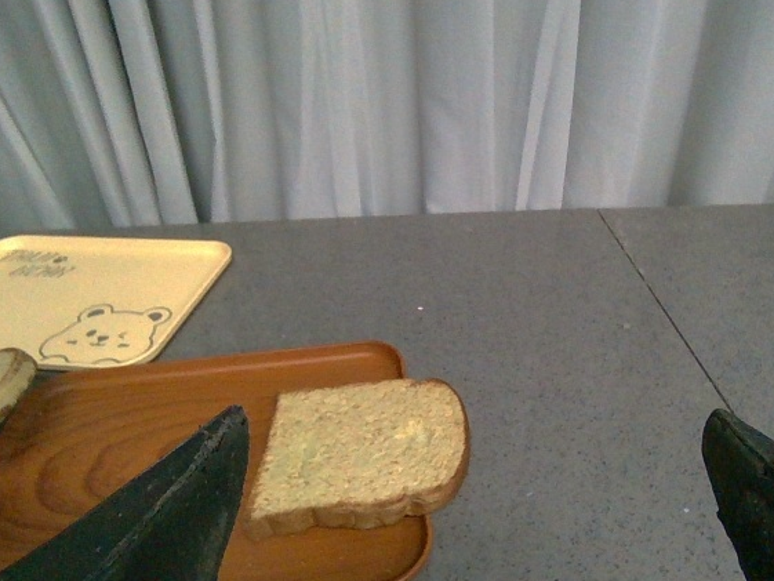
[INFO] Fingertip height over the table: 0.240 meters.
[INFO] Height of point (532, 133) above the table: 0.111 meters.
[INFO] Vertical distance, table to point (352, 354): 0.000 meters.
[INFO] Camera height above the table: 0.315 meters.
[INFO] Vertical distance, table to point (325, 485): 0.022 meters.
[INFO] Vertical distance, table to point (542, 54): 0.202 meters.
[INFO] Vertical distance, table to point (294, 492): 0.019 meters.
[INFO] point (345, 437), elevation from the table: 0.023 meters.
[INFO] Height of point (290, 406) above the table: 0.018 meters.
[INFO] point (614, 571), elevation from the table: 0.000 meters.
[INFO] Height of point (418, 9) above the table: 0.244 meters.
